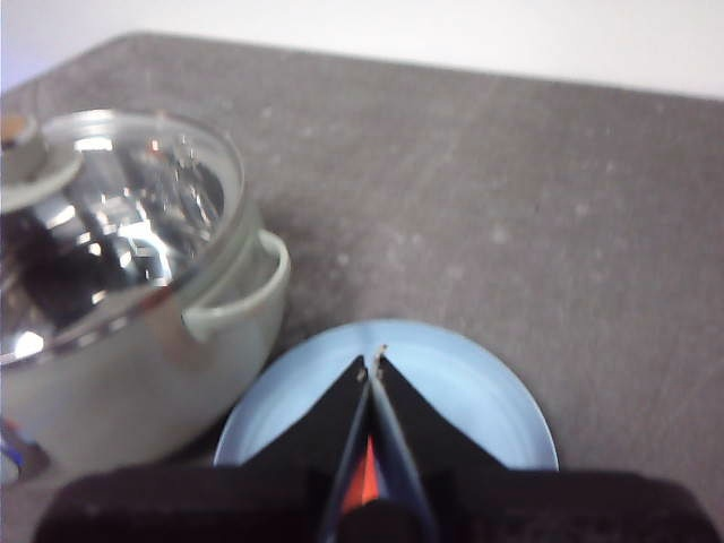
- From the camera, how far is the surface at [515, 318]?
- About 40.0cm
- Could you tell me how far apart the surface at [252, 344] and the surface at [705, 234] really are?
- About 39.7cm
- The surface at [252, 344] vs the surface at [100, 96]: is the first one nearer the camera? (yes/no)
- Yes
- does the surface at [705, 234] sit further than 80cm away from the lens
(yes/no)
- No
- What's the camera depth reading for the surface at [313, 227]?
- About 49.5cm
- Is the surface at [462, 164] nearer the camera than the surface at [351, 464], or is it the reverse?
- The surface at [351, 464]
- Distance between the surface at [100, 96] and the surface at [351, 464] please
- About 80.4cm
